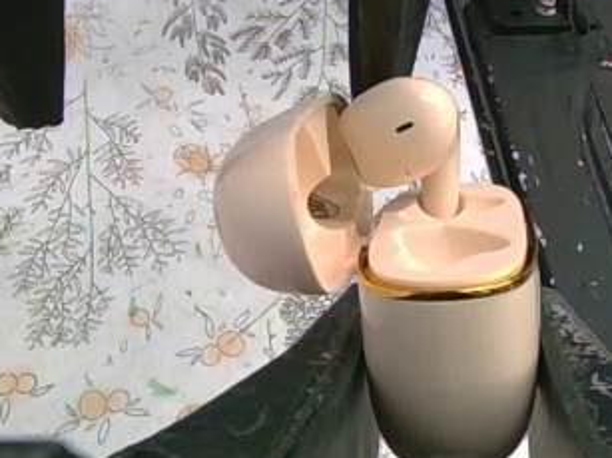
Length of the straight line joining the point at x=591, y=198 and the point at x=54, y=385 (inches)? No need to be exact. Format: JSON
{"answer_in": 11}
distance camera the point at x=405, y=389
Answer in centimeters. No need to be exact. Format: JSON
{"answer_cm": 10}
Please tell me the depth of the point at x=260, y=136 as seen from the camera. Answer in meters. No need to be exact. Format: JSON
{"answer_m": 0.11}
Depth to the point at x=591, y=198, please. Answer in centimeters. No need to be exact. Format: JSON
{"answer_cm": 44}
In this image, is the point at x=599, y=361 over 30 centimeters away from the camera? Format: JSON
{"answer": false}
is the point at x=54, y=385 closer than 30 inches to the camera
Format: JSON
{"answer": true}
